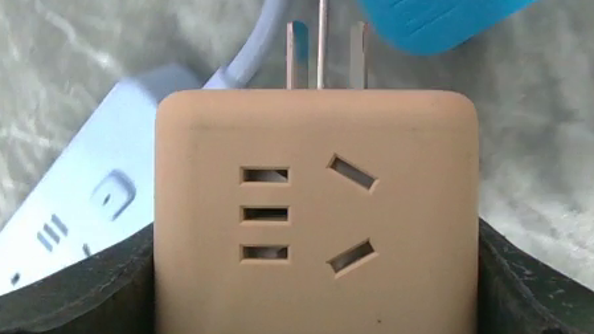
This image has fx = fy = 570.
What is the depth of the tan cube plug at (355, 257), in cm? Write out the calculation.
Real size ≈ 5.5 cm
Edges: (154, 257), (478, 257)
Size in pixels = 478 − 154 = 324 px
Depth = focal length × real size / size in pixels = 570 × 5.5 / 324 = 9.7 cm
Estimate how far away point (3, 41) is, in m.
0.211
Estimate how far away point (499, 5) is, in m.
0.134
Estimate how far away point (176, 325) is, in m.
0.095
